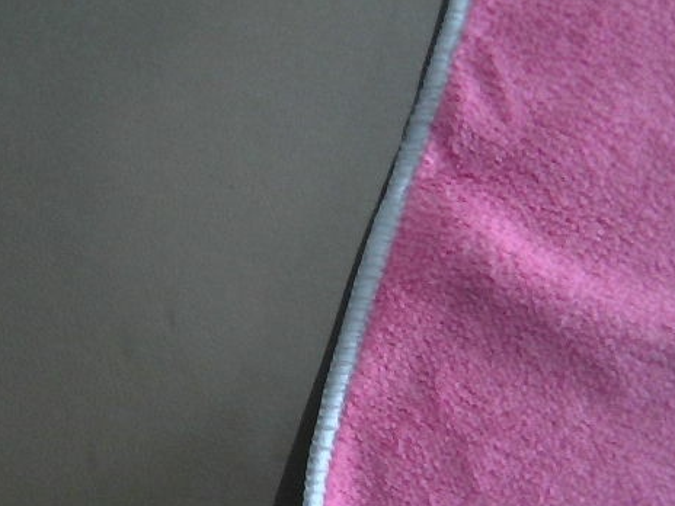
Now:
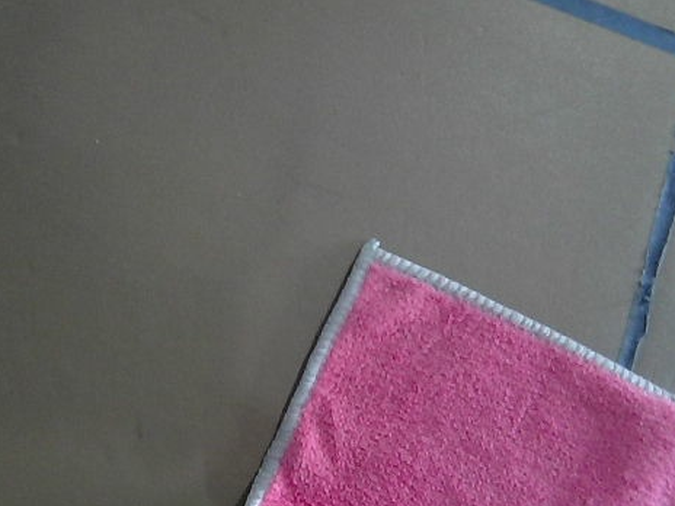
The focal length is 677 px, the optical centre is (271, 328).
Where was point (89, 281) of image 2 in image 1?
[103, 103]
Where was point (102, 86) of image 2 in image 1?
out of view
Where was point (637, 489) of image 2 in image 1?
out of view
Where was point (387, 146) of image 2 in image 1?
out of view
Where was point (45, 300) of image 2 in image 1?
[39, 126]
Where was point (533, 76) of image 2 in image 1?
out of view
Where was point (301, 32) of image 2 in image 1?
out of view
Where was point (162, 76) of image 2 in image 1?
out of view
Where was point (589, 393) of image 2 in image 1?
out of view
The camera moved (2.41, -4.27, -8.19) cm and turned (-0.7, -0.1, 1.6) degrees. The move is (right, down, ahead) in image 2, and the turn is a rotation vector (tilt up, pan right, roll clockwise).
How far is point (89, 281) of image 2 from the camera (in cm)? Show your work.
Same point in image 1: (103, 103)
Lens distortion: small
With the camera's turn undone = (103, 103) rotated by (0.7, 0.1, -1.6) degrees = (97, 99)
Shift in y = 99 - 281 = -182 px
Pixels from centre = 99 - 328 = -229 px
Depth = (focal length * move down - pixels from centre * move ahead) / shift = (677 * (-4.27) - (-229) * (-8.19)) / (-182) = (-2890.79 - 1875.51) / (-182) = -4766.3 / (-182) = 26.2 cm
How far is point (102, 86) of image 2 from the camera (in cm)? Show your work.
Same point in image 1: out of view, so can't triangulate
Depth by eye: about 26.9 cm
